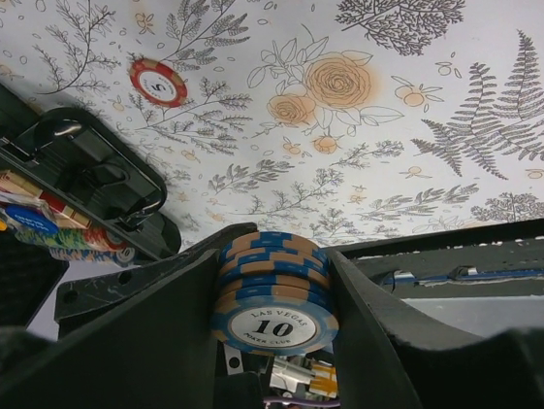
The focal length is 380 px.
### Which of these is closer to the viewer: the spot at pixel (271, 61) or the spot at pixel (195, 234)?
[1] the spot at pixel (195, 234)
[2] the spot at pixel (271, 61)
2

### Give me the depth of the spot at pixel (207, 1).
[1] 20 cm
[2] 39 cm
1

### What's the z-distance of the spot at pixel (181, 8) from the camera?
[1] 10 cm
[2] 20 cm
2

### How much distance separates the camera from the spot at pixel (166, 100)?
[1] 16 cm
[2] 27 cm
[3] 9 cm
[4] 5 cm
2

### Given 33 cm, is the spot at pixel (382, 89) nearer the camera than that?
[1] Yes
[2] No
1

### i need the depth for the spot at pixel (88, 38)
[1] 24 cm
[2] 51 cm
1

